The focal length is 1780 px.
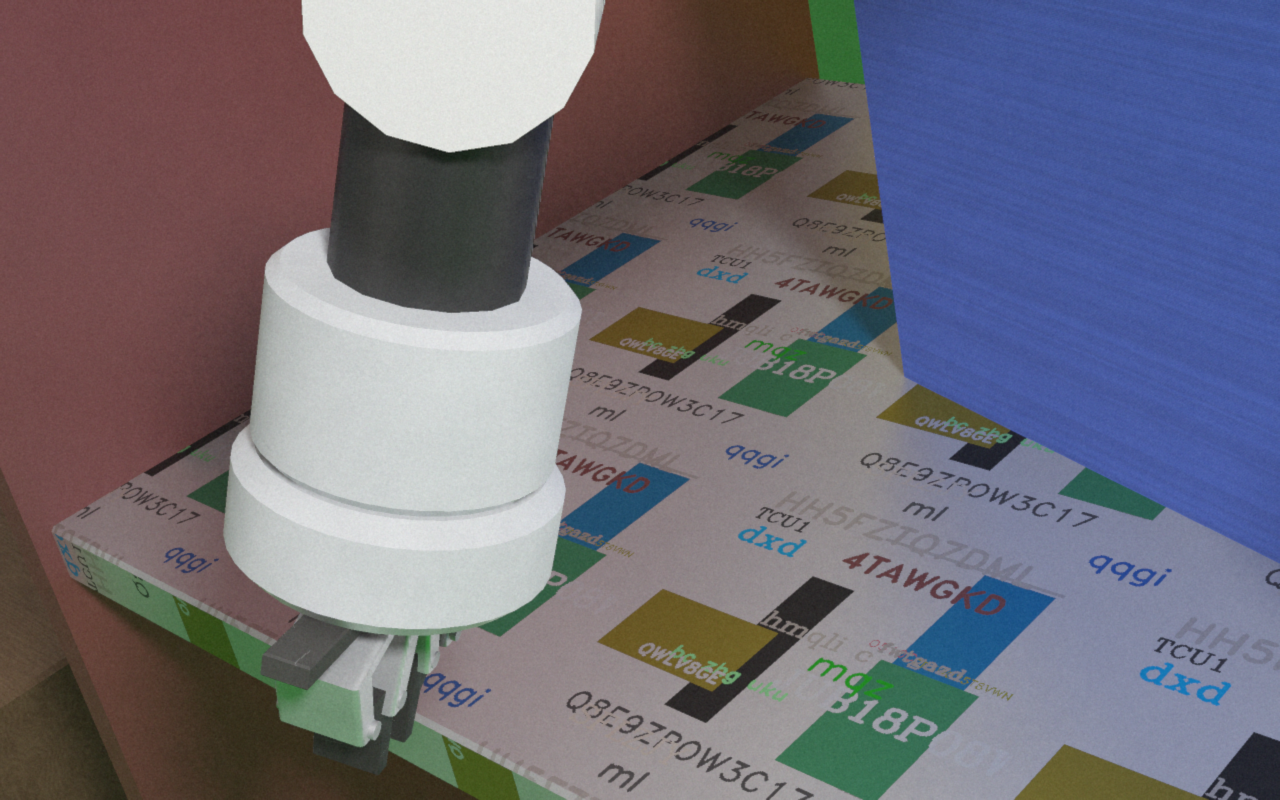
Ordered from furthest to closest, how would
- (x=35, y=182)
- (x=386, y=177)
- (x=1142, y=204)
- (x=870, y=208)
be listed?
(x=870, y=208), (x=35, y=182), (x=1142, y=204), (x=386, y=177)

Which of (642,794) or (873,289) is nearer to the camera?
(642,794)

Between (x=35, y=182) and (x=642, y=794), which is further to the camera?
(x=35, y=182)

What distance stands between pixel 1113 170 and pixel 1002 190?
64 mm

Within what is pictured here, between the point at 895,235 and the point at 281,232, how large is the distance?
315mm

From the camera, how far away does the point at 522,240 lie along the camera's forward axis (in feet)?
1.275

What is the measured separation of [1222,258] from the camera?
596mm

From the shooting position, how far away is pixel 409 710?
17.77 inches

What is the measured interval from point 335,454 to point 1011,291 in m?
0.390

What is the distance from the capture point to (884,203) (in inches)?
29.77

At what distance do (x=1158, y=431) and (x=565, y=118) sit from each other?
17.88 inches

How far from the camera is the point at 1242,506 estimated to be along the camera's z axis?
63.9 cm

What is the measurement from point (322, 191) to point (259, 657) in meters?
0.272

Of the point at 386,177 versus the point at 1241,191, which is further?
the point at 1241,191

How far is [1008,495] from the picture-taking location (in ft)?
2.306

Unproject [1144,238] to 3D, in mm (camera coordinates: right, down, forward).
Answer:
(177, -57, 625)

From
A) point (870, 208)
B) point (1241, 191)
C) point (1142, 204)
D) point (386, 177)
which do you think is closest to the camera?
point (386, 177)

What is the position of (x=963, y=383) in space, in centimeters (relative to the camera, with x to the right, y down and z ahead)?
(13.8, -0.7, 76.1)

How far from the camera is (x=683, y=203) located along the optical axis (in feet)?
3.341

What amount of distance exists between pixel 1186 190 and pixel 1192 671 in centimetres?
16.1

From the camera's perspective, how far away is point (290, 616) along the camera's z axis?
72.5cm

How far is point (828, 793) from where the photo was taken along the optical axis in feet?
1.889

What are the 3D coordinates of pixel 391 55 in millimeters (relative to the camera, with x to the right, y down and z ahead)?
(-49, -68, 352)
